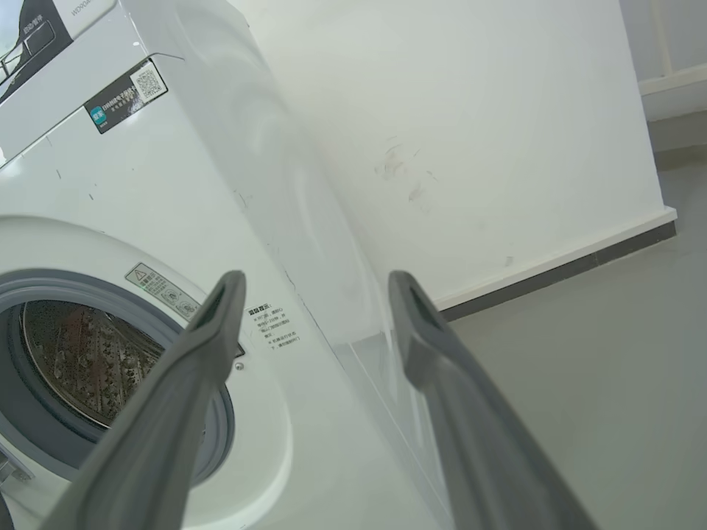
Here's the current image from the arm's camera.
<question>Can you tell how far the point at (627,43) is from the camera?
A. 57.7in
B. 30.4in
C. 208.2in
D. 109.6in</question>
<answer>B.</answer>
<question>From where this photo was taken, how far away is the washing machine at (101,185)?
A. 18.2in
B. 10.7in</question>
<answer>B.</answer>
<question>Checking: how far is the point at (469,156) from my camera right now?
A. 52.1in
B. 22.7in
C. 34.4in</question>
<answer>C.</answer>
